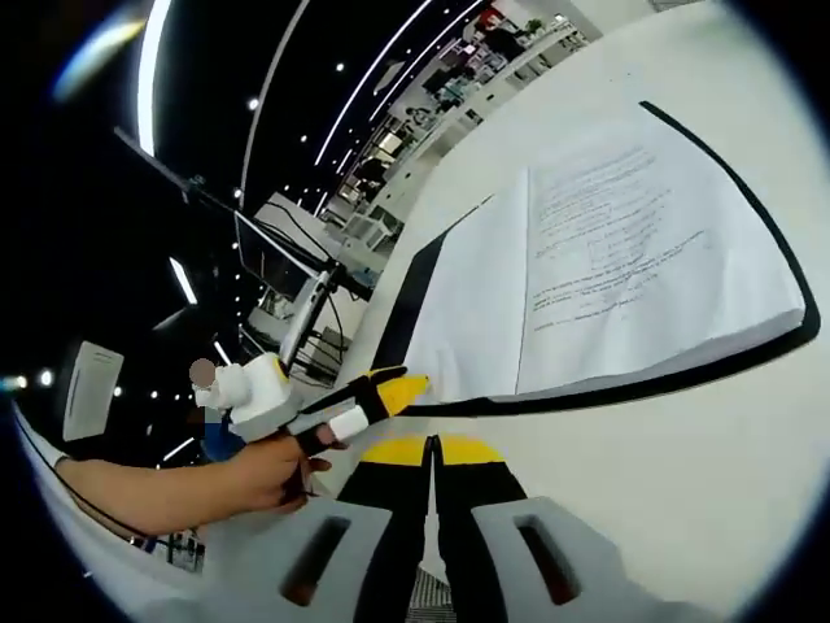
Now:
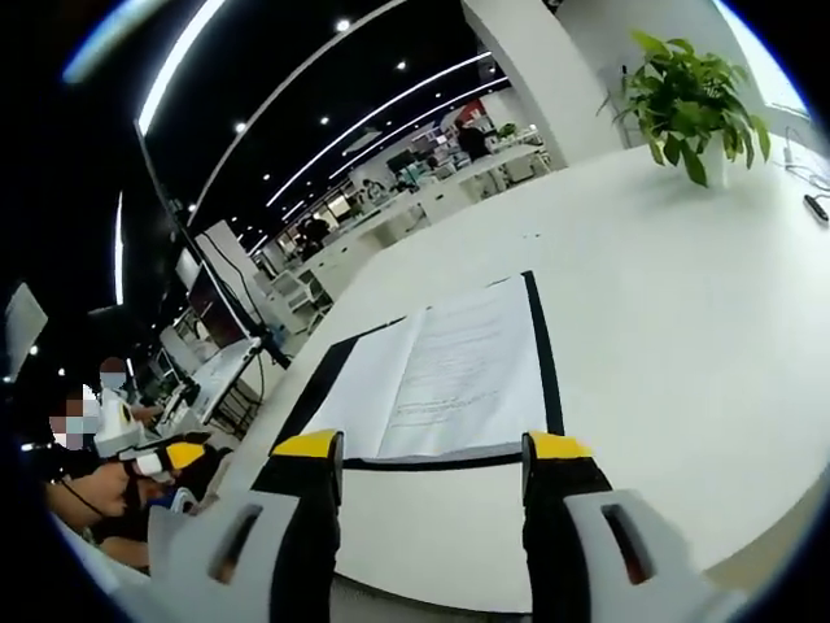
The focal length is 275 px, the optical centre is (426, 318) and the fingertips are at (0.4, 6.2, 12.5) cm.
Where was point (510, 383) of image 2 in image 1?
[717, 215]
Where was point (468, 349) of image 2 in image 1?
[618, 188]
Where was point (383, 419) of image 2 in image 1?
[514, 325]
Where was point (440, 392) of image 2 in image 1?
[601, 257]
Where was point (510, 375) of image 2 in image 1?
[712, 202]
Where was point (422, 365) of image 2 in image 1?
[552, 227]
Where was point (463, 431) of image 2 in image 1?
[681, 310]
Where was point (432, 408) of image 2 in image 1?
[598, 284]
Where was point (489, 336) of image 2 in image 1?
[642, 166]
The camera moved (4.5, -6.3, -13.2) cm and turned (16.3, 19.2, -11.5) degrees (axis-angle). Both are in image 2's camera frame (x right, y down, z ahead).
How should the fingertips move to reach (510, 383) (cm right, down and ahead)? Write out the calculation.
Same point in image 1: (717, 215)
Lens distortion: too large to triangulate
Estimated depth ≈ 26.7 cm
Right of the camera ≈ 8.6 cm
Down from the camera ≈ 6.7 cm
Offset = (right, down, depth) − fingertips = (8.6, 6.7, 26.7) − (0.4, 6.2, 12.5) = (8.2, 0.5, 14.2) cm
Would closing now pinch that exact spot? no
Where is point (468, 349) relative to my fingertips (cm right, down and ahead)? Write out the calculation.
Same point in image 1: (618, 188)
Lens distortion: too large to triangulate
Estimated depth ≈ 35.2 cm
Right of the camera ≈ 5.5 cm
Down from the camera ≈ 4.1 cm
Offset = (right, down, depth) − fingertips = (5.5, 4.1, 35.2) − (0.4, 6.2, 12.5) = (5.1, -2.1, 22.7) cm
Would closing now pinch that exact spot? no
